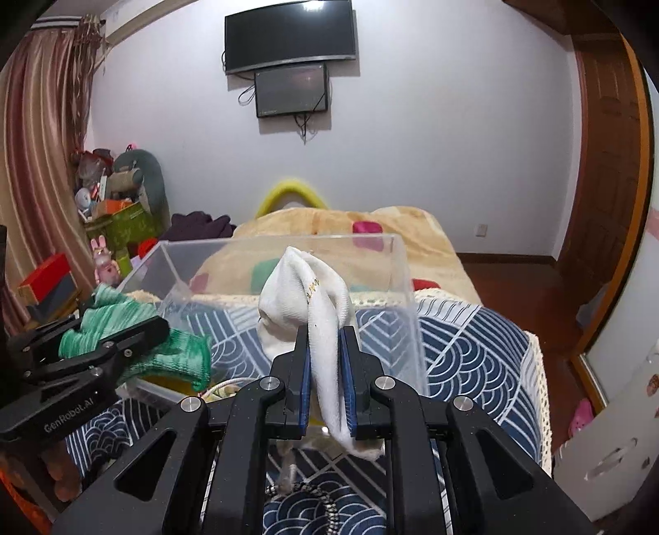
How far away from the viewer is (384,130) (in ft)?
4.062

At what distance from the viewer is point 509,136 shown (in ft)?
3.660

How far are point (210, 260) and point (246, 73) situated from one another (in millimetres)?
1441

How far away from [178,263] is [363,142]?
52.13 inches

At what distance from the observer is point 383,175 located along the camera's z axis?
54.43 inches

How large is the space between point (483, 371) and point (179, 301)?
0.319 metres

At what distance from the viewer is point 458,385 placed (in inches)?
6.13

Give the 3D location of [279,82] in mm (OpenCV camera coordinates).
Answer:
(-231, -1019, 1065)

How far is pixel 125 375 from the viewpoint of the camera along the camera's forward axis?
0.359 ft

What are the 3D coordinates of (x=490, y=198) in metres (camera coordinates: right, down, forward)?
(1.114, -0.497, 1.371)

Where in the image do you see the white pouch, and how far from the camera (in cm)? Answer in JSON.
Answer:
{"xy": [312, 296], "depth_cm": 11.8}

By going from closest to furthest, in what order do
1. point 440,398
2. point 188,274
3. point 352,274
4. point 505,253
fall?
1. point 440,398
2. point 352,274
3. point 188,274
4. point 505,253

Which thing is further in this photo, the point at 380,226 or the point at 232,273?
the point at 380,226

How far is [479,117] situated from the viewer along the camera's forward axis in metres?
1.098

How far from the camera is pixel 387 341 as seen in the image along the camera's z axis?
0.210 meters

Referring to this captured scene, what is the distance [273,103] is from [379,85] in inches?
23.22

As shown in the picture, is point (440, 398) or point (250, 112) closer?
point (440, 398)

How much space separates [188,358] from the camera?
0.142m
